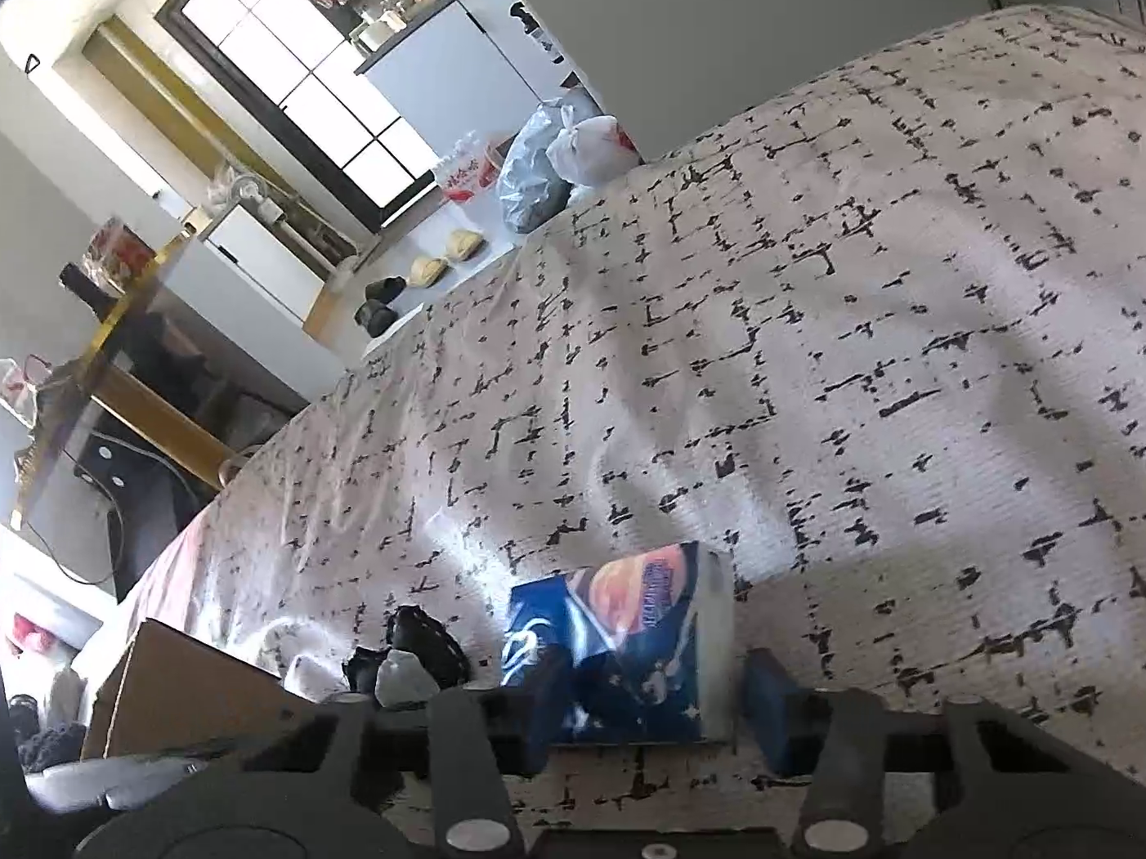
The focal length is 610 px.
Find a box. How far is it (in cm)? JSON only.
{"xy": [172, 691], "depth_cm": 18.1}
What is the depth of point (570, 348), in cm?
29.0
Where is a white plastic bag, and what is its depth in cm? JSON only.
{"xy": [593, 153], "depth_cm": 118.1}
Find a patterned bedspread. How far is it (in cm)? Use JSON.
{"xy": [943, 337], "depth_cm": 18.1}
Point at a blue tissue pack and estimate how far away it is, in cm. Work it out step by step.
Location: (643, 625)
Endpoints: (615, 560), (619, 743)
Size in the image = √((619 - 615)² + (743 - 560)²) = 183 px
Actual size ≈ 4.6 cm
Distance = focal length × actual size / size in the image = 610 × 4.6 / 183 = 15.3 cm
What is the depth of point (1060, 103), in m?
0.183
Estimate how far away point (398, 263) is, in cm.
224.7
